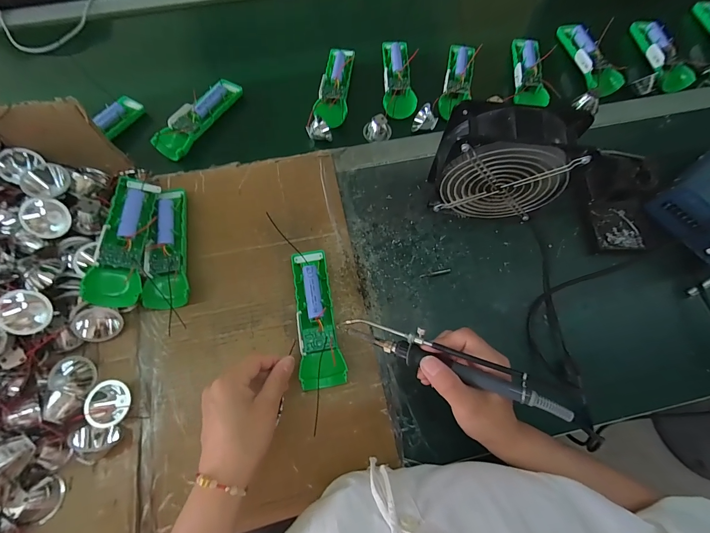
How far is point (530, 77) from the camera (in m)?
0.477
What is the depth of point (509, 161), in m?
0.363
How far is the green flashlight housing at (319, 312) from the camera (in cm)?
38.1
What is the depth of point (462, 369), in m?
0.277
